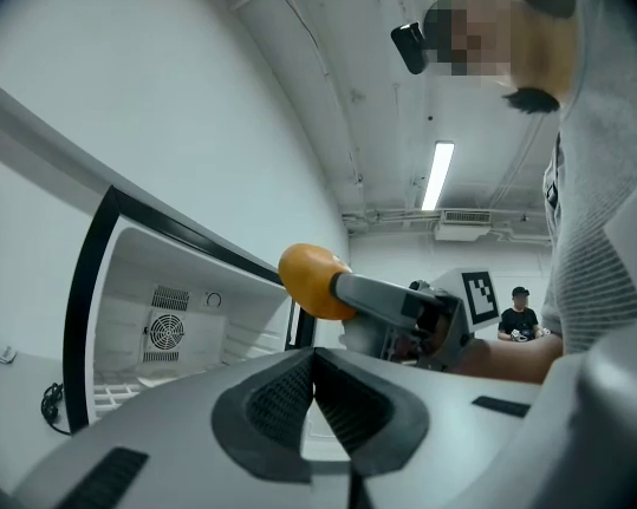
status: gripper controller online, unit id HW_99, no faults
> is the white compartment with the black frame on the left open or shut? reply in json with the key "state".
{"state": "open"}
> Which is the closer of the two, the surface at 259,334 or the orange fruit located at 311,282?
the orange fruit located at 311,282
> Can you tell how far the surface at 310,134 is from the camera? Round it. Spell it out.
seven feet
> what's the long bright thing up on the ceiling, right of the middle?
it's a fluorescent-style light that's switched on.
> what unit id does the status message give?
the unit id is HW_99.
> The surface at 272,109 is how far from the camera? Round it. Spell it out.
four feet
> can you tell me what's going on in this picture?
a wrist-level view in a white room shows a gripper in front, another gripper holding an orange rounded object, an open fridge-like compartment on the left, and people nearby.
